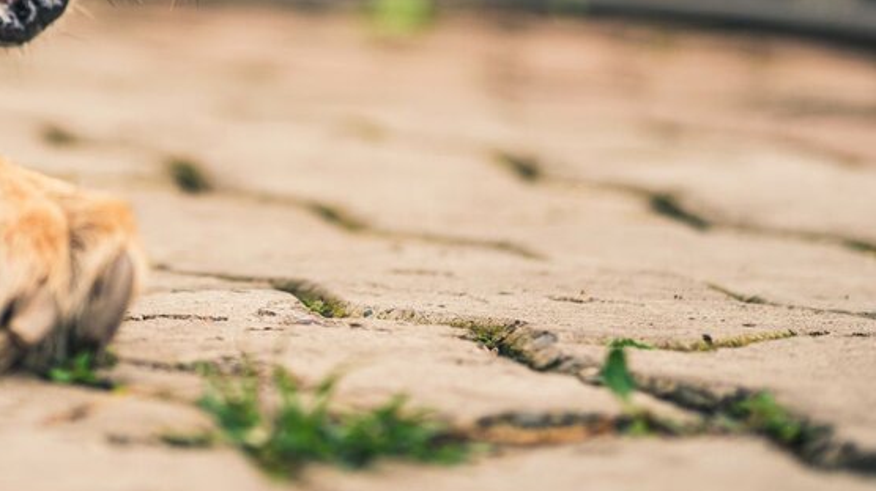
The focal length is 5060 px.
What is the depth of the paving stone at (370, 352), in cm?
97.8
